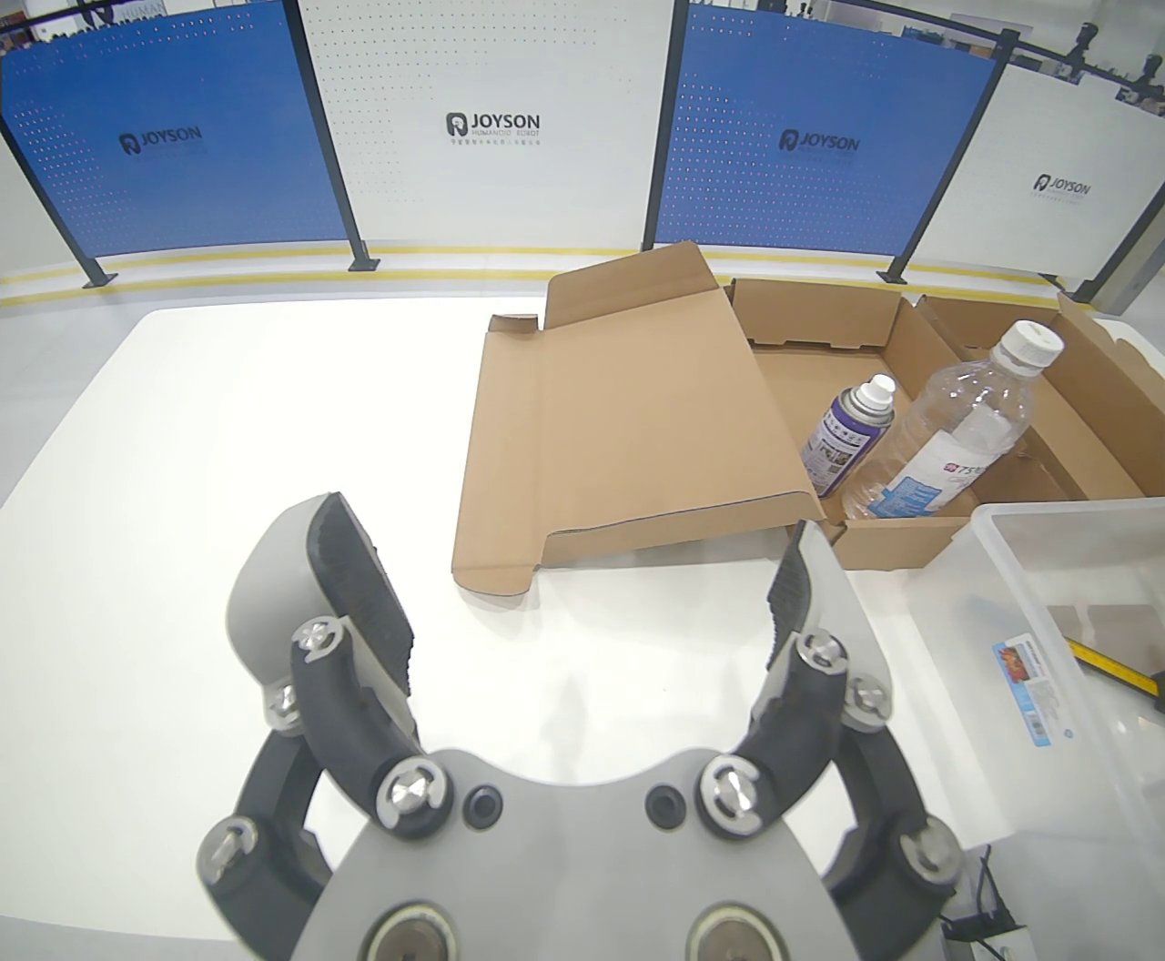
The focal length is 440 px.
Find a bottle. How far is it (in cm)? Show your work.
Pixel: (972, 411)
Edges: (918, 397), (994, 460)
Apparent size = √((994 − 918)² + (460 − 397)²) = 99 px
Actual size ≈ 6.3 cm
Distance = focal length × actual size ÷ apparent size = 440 × 6.3 ÷ 99 = 28.0 cm
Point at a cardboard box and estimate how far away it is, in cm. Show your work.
Pixel: (629, 425)
Edges: (468, 451), (762, 377)
Apparent size = √((762 − 468)² + (451 − 377)²) = 303 px
Actual size ≈ 26.8 cm
Distance = focal length × actual size ÷ apparent size = 440 × 26.8 ÷ 303 = 38.9 cm
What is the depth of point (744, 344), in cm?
40.6
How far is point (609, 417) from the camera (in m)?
0.40
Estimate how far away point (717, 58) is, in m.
1.60
